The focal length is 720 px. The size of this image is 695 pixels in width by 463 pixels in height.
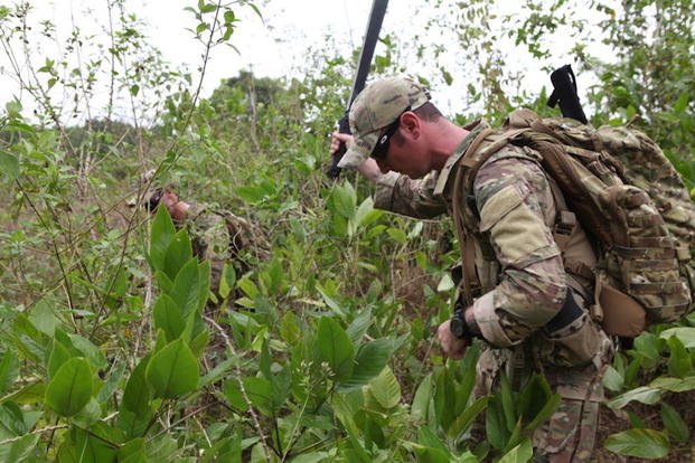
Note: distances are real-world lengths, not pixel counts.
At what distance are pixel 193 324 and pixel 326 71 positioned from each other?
3074 mm

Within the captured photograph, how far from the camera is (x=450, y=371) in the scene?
2480mm

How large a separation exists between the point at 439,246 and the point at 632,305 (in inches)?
79.6

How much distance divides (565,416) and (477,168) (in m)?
0.79

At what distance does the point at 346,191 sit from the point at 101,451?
5.38 ft

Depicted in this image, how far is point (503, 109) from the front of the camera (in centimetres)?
425

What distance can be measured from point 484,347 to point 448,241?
1.62 meters

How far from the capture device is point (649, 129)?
3990 millimetres

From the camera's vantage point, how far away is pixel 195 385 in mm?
1104

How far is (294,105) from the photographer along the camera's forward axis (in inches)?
185

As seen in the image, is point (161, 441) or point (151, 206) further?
point (151, 206)

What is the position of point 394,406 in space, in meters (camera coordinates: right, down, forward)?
(0.12, 0.47, 1.90)

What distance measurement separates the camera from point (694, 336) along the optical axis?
7.02 ft

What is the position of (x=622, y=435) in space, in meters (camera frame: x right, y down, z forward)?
(0.93, 0.69, 2.42)

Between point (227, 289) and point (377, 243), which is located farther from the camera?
point (377, 243)

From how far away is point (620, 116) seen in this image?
4.17 metres

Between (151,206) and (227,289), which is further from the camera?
(151,206)

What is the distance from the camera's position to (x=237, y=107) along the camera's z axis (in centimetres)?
471

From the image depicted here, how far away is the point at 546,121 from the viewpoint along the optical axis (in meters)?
2.12

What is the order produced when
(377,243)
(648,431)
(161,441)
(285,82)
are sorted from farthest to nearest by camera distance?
(285,82)
(377,243)
(648,431)
(161,441)

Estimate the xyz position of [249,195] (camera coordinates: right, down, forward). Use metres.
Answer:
(-0.38, -0.14, 2.76)

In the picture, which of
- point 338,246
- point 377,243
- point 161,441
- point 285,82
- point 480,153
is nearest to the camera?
point 161,441

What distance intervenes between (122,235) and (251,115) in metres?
2.98
